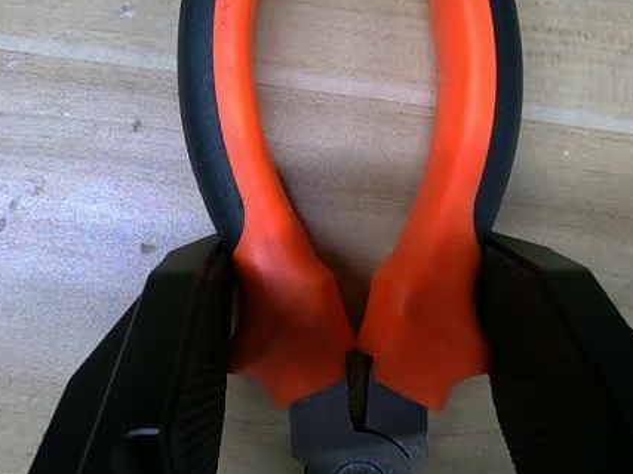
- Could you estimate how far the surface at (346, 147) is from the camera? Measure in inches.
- 4.4 inches
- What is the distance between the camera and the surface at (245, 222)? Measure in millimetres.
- 91 millimetres
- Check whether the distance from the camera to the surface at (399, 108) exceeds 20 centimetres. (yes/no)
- no
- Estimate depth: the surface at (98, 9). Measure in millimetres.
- 115 millimetres
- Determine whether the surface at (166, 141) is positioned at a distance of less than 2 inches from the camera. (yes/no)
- no
